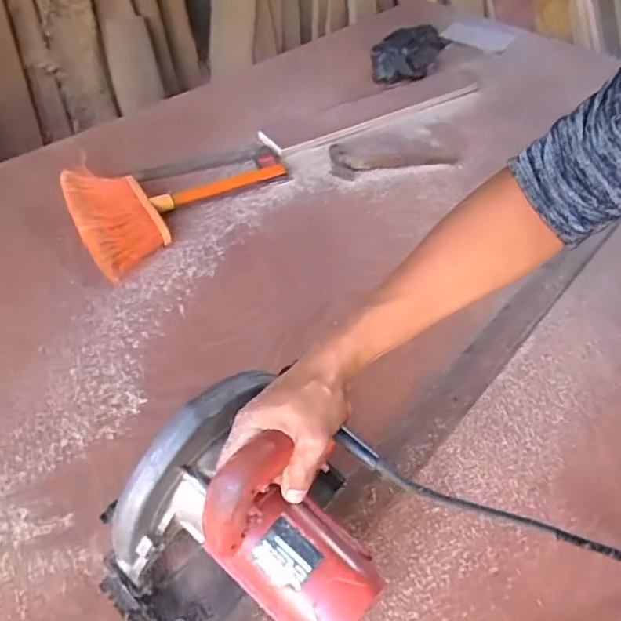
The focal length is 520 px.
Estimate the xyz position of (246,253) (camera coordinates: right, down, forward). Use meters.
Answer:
(-0.107, -0.095, 0.868)

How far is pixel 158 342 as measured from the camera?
727 mm

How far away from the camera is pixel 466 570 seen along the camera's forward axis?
21.12 inches

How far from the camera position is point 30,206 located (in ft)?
3.052

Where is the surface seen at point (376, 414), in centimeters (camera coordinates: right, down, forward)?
(8.3, 12.9, 64.5)

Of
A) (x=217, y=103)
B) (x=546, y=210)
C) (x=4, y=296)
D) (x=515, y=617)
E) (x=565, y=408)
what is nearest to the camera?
(x=546, y=210)

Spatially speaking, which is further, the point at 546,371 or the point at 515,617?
the point at 546,371

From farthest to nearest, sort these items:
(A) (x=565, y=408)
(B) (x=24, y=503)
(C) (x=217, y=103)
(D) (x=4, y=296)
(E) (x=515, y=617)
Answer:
(C) (x=217, y=103) > (D) (x=4, y=296) > (A) (x=565, y=408) > (B) (x=24, y=503) > (E) (x=515, y=617)

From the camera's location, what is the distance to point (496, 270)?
1.410 ft

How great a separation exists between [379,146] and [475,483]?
2.322ft

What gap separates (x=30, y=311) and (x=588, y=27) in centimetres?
227.7

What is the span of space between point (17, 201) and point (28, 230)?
3.31 inches

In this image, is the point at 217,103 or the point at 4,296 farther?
the point at 217,103

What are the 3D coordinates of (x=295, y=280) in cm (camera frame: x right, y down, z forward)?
(-2.5, -4.9, 83.9)

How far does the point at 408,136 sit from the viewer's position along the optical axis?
1.091 meters

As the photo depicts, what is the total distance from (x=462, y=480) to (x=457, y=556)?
0.288ft

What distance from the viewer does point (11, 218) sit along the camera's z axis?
2.987 ft

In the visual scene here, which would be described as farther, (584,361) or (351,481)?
(584,361)

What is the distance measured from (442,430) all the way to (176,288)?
441 millimetres

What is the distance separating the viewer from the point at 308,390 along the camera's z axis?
41.6 cm

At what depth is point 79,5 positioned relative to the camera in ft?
4.987

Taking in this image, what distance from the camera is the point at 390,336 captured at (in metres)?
0.435

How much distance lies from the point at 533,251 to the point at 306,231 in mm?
529
